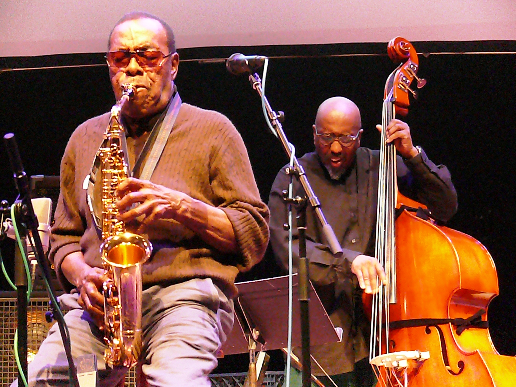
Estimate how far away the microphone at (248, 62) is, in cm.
515.2
